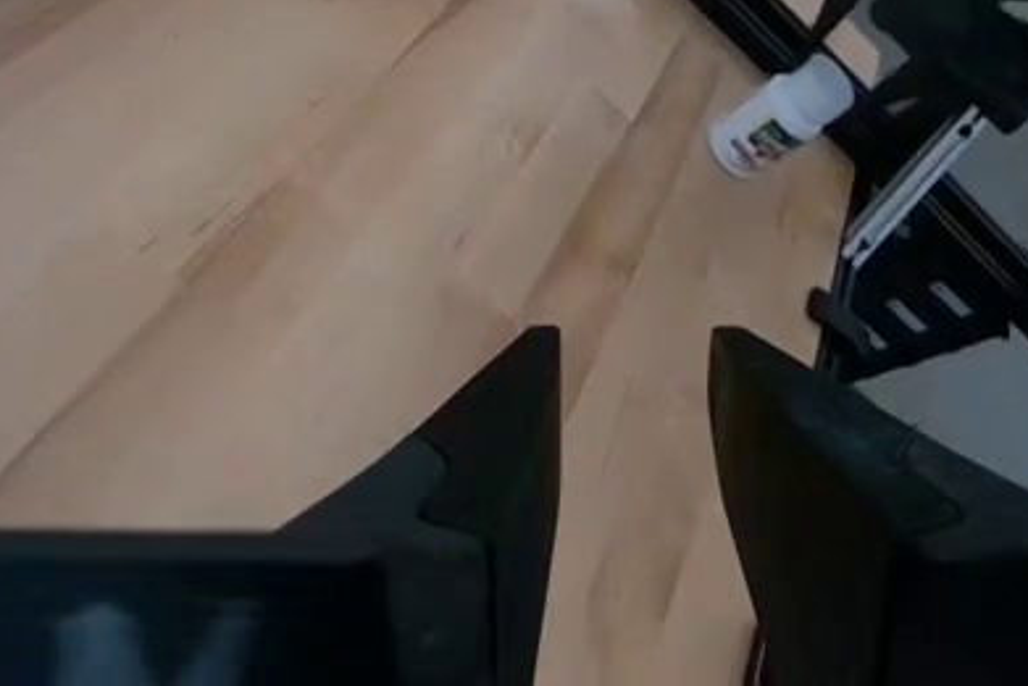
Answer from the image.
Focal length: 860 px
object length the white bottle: 102mm
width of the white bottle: 46mm
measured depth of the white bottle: 563mm
